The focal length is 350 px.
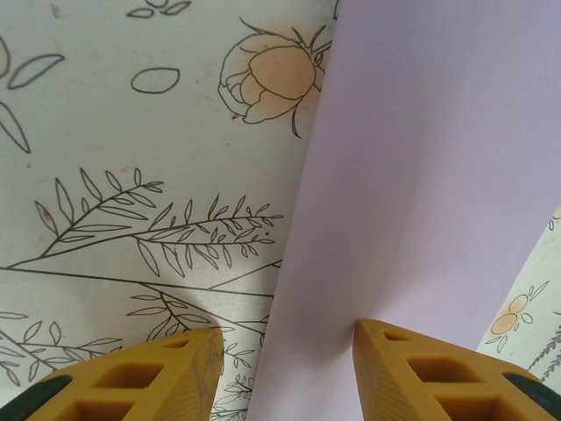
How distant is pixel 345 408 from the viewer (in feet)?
0.392

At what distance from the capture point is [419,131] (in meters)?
0.078

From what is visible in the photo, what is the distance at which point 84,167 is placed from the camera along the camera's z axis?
6.3 centimetres

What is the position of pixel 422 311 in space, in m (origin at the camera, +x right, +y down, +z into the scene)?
(0.046, 0.032, 0.109)

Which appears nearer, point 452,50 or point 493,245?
point 452,50

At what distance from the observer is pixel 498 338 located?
138 mm

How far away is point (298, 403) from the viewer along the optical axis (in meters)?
0.110

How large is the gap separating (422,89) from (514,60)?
24 millimetres

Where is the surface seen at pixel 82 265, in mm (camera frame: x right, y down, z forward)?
(-40, 11, 71)

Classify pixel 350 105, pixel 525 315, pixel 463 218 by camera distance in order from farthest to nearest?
pixel 525 315 → pixel 463 218 → pixel 350 105

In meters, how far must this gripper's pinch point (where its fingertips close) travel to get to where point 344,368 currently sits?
0.029

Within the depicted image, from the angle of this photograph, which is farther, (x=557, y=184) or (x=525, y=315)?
(x=525, y=315)

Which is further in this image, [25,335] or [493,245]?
[493,245]

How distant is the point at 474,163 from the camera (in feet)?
0.286

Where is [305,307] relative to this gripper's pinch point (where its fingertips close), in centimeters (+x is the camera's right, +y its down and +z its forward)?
(0.6, -0.9, -0.1)

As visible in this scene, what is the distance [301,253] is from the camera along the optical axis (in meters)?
0.085

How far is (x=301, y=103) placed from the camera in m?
0.070

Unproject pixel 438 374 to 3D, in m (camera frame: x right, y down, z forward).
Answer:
(0.034, 0.035, 0.072)

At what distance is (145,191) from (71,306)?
0.031 metres

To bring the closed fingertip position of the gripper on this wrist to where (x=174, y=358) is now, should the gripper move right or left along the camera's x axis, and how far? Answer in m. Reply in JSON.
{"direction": "left", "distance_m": 0.023}

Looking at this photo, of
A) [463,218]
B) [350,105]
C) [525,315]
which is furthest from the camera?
[525,315]

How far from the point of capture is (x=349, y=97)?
0.070m

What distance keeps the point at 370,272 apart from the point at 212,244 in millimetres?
43

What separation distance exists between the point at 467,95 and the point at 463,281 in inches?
2.35

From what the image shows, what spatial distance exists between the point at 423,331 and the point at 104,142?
0.110 metres

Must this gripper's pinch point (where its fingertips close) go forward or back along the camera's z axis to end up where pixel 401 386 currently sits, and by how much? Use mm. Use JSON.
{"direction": "back", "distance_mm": 33}

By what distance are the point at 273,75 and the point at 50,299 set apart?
0.065m
